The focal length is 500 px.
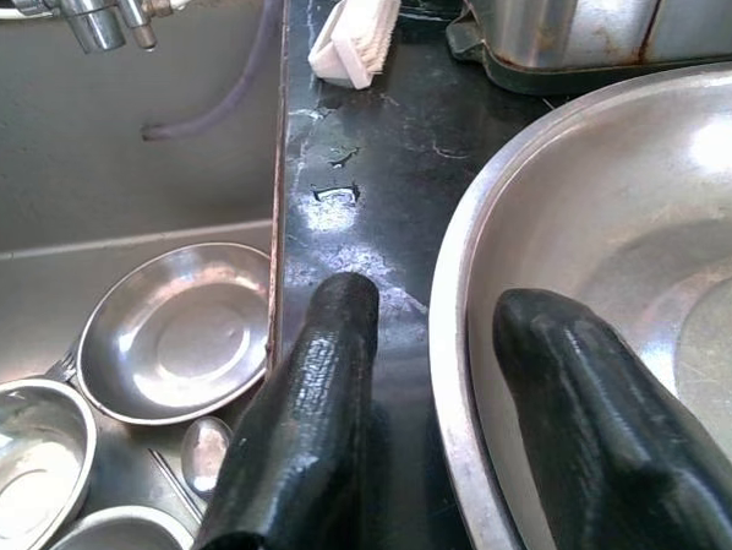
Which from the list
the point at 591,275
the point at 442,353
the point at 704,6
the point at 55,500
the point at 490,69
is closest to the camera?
the point at 442,353

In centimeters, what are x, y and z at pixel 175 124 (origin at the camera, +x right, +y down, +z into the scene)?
(-15.9, -12.6, 41.1)

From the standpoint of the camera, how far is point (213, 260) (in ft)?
1.436

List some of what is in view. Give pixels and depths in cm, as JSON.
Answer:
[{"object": "spoon", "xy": [203, 447], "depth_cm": 33.7}, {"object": "large steel basin", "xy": [611, 295], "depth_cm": 13.6}]

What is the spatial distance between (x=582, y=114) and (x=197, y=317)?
0.364 metres

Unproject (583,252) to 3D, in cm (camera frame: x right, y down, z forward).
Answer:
(6.2, -0.6, 14.0)

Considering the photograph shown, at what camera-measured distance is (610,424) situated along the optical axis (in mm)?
61

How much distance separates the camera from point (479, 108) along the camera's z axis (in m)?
0.203

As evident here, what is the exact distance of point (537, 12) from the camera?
18.7 cm

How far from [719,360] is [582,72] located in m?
0.124

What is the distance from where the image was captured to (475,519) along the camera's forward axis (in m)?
0.070

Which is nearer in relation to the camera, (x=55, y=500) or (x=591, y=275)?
(x=591, y=275)

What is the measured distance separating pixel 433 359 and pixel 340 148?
125mm

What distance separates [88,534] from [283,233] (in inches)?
9.86

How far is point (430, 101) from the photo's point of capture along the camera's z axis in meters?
0.209

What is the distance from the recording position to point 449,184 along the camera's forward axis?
17.3 centimetres

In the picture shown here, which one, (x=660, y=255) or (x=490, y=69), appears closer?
(x=660, y=255)

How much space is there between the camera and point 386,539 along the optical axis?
9.9 cm
